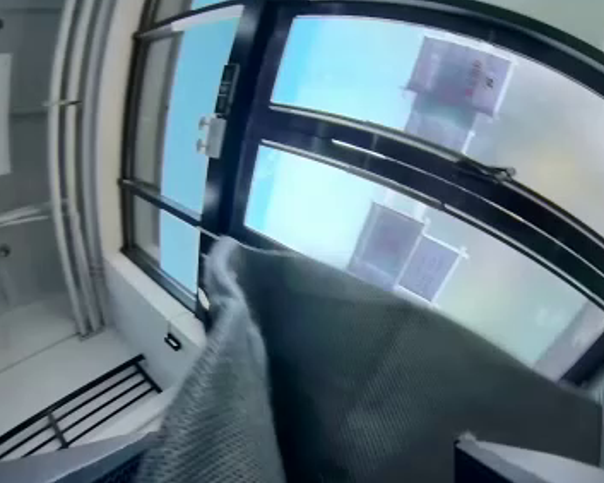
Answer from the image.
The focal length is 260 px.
How far is point column 349, row 218 from me, looking through this camera, in m? Answer: The distance from the camera to point column 349, row 218 is 1.45 m.
What distance is point column 319, row 190 from the camera at, in m? Answer: The depth of point column 319, row 190 is 1.53 m.
Need depth of point column 404, row 269 from the camera. (in m) Answer: The picture puts point column 404, row 269 at a depth of 1.32 m.
Which is farther away in this picture, point column 378, row 237 or point column 101, row 165? Answer: From the camera's viewpoint, the farther of point column 378, row 237 and point column 101, row 165 is point column 101, row 165.
Is point column 390, row 101 nearer to the camera than point column 337, row 240, or the other way round? Answer: Point column 337, row 240 and point column 390, row 101 differ in depth, and the closer of them is point column 390, row 101.
Work out how far point column 390, row 101 is from point column 404, row 269. (in m) Answer: A straight line from point column 390, row 101 to point column 404, row 269 would be 0.85 m long.
